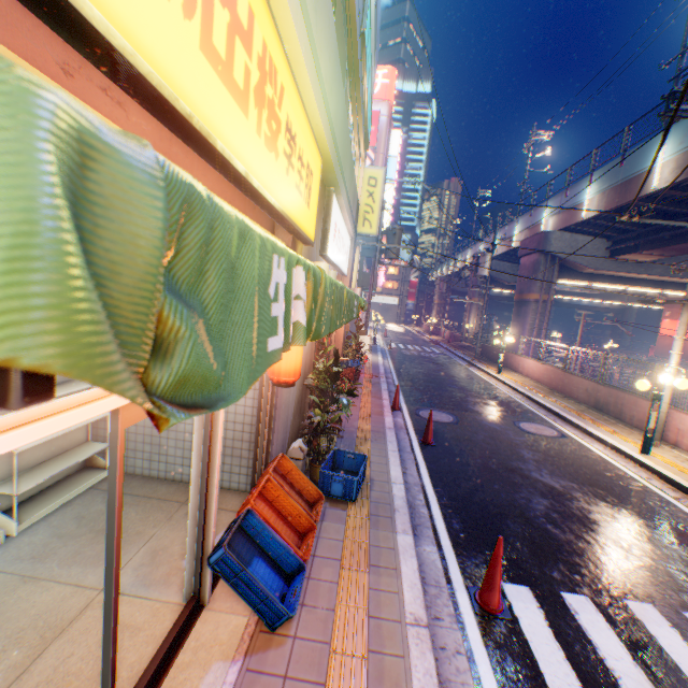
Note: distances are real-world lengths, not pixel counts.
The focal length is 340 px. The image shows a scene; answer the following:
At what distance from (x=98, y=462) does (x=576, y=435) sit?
12320mm

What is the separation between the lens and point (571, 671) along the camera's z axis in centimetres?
335

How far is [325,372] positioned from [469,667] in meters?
5.62

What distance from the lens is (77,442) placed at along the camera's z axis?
17.1ft

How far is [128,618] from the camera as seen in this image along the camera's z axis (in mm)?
3154

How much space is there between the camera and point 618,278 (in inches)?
945

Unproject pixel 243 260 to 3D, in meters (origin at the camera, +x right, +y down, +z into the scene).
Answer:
(-0.18, -0.15, 0.60)

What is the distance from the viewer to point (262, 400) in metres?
4.98

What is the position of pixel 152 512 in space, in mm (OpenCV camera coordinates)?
(-2586, 2268, 4637)

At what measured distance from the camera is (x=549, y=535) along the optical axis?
17.9 feet

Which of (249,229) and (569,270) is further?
(569,270)

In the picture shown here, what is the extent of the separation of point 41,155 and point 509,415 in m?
13.6

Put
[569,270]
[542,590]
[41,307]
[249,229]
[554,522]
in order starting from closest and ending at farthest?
[41,307], [249,229], [542,590], [554,522], [569,270]

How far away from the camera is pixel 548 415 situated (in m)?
12.7

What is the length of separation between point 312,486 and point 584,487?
6.01 m

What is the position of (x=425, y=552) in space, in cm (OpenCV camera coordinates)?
(112, 287, 475)

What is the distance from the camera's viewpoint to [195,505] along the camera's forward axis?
3.27 m

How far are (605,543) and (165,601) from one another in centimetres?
627

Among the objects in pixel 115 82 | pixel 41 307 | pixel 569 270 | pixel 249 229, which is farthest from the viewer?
pixel 569 270

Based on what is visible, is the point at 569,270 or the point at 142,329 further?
the point at 569,270

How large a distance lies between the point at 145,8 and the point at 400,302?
7136 cm

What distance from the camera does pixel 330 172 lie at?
20.6ft
